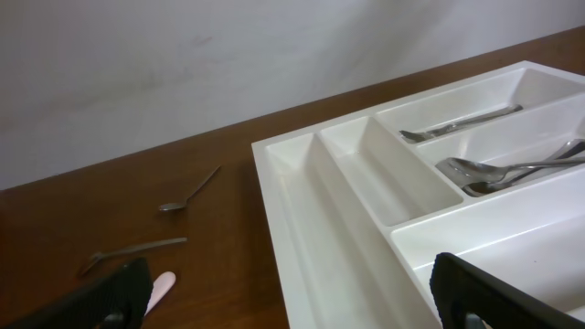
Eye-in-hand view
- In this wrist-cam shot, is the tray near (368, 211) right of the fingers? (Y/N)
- Y.
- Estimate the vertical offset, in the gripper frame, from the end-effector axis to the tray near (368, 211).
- 8.1cm down.
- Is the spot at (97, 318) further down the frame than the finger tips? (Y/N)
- Y.
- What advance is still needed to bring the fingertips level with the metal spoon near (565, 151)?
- 24.6cm.
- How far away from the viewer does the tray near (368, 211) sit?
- 26.4cm.
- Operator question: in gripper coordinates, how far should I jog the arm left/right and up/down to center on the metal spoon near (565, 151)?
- 31.7cm right, 6.4cm down.
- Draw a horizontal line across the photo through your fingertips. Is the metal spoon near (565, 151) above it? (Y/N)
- Y.
